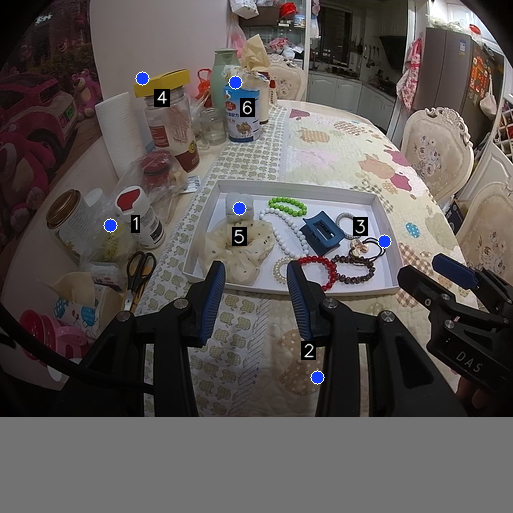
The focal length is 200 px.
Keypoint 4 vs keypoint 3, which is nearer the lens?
keypoint 3

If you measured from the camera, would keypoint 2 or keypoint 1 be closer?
keypoint 2

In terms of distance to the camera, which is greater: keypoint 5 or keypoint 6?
keypoint 6

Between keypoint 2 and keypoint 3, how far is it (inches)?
10.4 inches

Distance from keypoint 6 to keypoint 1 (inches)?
16.8 inches

